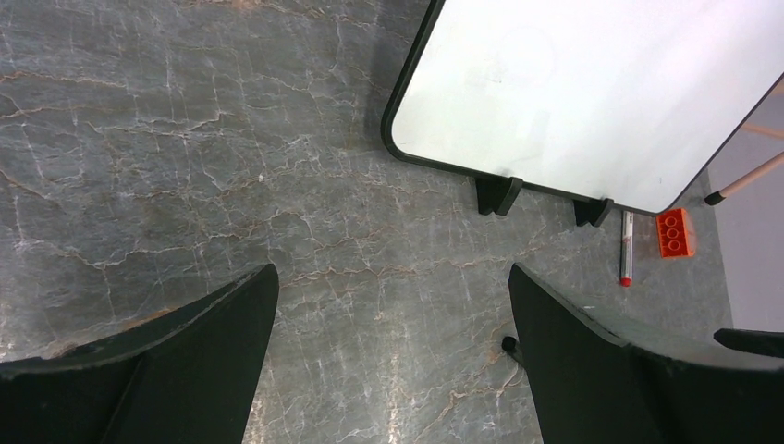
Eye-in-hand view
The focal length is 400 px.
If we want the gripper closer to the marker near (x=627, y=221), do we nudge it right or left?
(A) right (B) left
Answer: (A)
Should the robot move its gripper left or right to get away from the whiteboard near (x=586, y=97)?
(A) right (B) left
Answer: (B)
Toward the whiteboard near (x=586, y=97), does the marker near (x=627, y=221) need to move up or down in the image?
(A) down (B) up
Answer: (B)
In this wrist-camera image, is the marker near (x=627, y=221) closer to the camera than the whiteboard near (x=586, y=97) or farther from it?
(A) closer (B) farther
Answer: (B)
